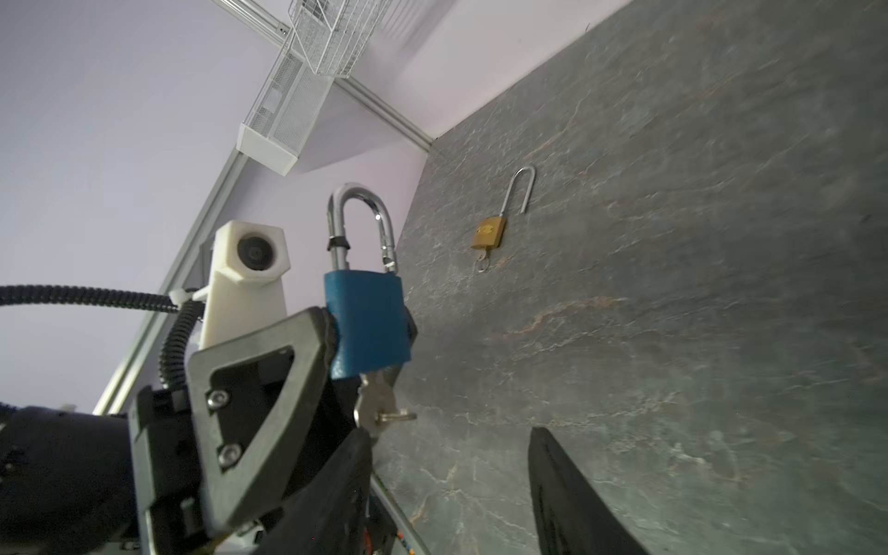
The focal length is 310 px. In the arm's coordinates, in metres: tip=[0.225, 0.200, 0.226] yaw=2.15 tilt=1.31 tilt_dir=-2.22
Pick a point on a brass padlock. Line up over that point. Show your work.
Brass padlock: pixel (488, 232)
Where the gripper would land: (704, 489)
Error right in the picture ~ -0.140 m
Error up in the picture ~ 0.314 m
Picture right, in the arm's axes = (cos(yaw), sin(yaw)) = (cos(2.15), sin(2.15)) = (-0.547, 0.837)
Picture up, in the arm's axes = (-sin(yaw), cos(yaw)) = (-0.837, -0.547)
Move = error right * picture right + error up * picture up = -0.140 * (-0.547, 0.837) + 0.314 * (-0.837, -0.547) = (-0.186, -0.289) m
Goal = tip + move = (0.225, 0.200) + (-0.186, -0.289) = (0.039, -0.089) m
Distance to move = sqrt((-0.186)**2 + (-0.289)**2) = 0.344 m
Already lined up (within 0.02 m)? 0.344 >= 0.02, so no
